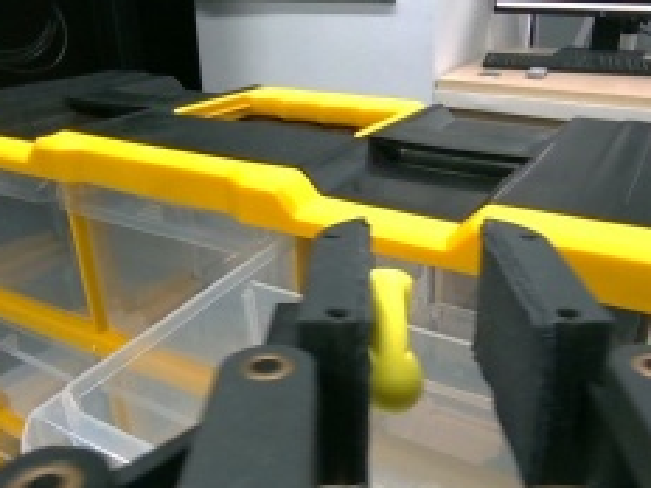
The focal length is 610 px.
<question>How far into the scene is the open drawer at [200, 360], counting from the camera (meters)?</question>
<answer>0.180m or so.</answer>
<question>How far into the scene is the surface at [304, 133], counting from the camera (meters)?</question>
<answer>0.265m or so.</answer>
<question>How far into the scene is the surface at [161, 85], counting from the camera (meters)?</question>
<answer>0.374m or so.</answer>
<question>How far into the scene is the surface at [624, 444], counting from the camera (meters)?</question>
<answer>0.063m or so.</answer>
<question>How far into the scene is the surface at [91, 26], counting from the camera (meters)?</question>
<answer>1.490m or so.</answer>
